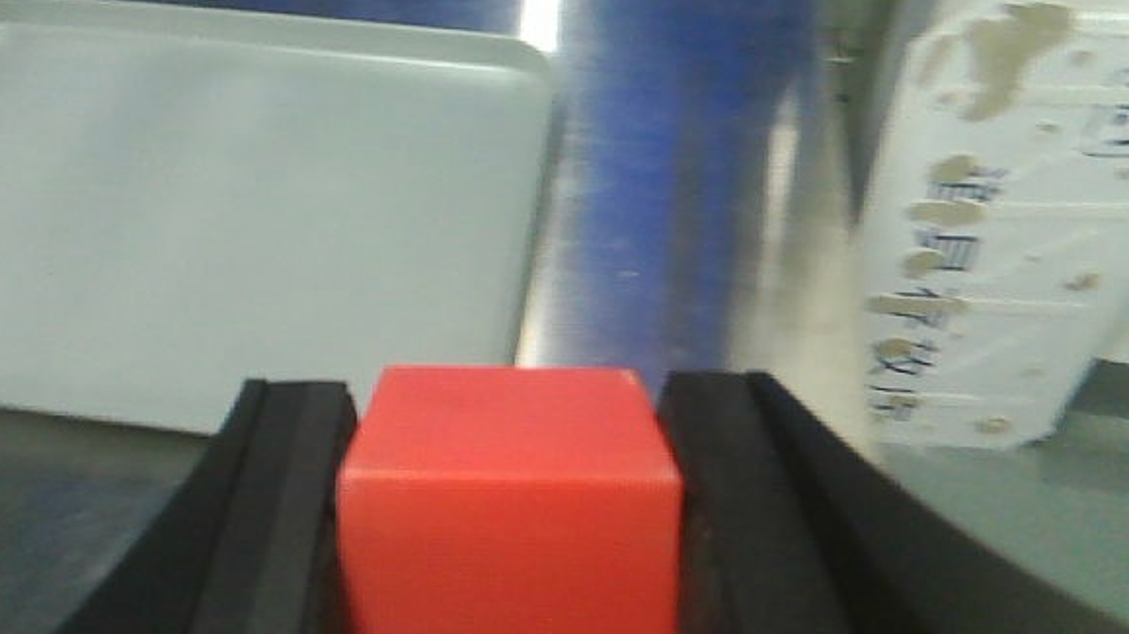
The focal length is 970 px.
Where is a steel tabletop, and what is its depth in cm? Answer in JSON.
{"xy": [700, 135], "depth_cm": 45.2}
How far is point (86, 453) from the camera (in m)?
0.348
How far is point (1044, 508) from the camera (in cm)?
113.9
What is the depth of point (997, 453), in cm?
119.0
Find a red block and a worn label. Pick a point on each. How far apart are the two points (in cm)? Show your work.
Red block: at (509, 535), depth ≈ 9.1 cm
Worn label: at (948, 213), depth ≈ 94.0 cm
Offset across the image ≈ 42.9 cm
Depth offset = 94.0 − 9.1 = 84.9 cm
Total distance = √(offset across the image² + depth offset²) = √(42.9² + 84.9²) = 95.1 cm
